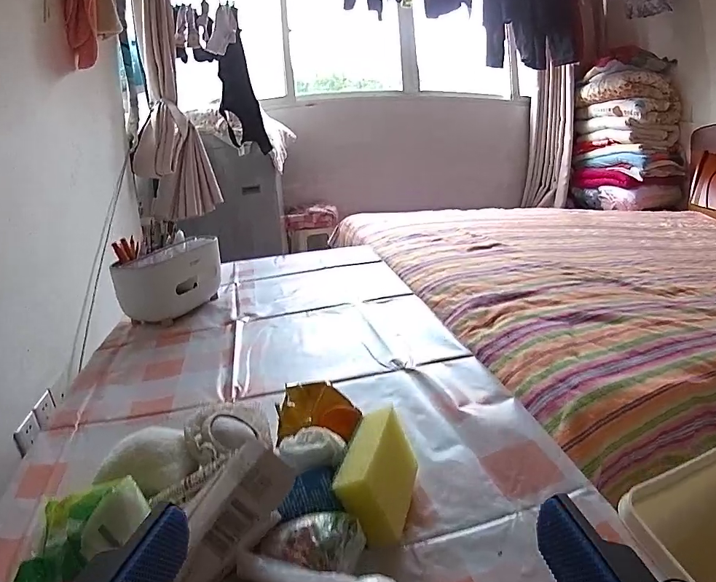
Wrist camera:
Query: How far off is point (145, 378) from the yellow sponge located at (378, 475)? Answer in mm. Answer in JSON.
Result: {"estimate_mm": 408}
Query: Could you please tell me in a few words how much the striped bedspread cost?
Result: Can't tell from the photo.
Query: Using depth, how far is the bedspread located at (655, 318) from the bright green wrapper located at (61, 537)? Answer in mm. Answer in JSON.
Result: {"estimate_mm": 758}
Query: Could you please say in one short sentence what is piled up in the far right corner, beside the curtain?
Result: It is a tall stack of folded bedding.
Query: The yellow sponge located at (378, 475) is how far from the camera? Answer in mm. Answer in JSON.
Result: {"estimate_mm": 266}
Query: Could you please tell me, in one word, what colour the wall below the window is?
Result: White
